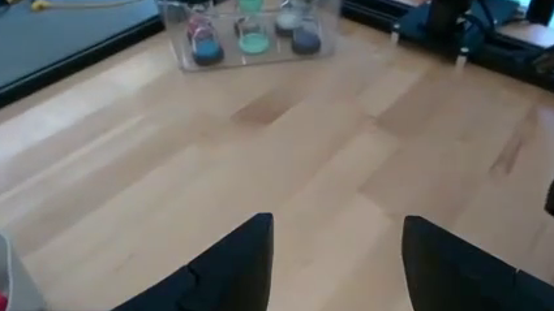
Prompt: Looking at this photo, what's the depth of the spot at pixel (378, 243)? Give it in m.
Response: The image puts the spot at pixel (378, 243) at a depth of 0.383 metres.

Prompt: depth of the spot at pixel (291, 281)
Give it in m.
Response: In camera coordinates, the spot at pixel (291, 281) has a depth of 0.360 metres.

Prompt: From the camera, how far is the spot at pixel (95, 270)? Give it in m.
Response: The distance between the camera and the spot at pixel (95, 270) comes out to 0.377 metres.

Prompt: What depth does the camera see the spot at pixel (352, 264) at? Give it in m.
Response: The estimated depth of the spot at pixel (352, 264) from the camera is 0.370 metres.

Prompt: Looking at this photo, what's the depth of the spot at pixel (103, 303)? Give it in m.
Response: Along the camera's viewing axis, the spot at pixel (103, 303) is 0.353 metres out.

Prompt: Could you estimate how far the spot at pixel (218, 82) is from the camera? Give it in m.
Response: The depth of the spot at pixel (218, 82) is 0.579 metres.

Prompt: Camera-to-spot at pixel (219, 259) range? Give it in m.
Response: The spot at pixel (219, 259) sits 0.078 metres from the camera.

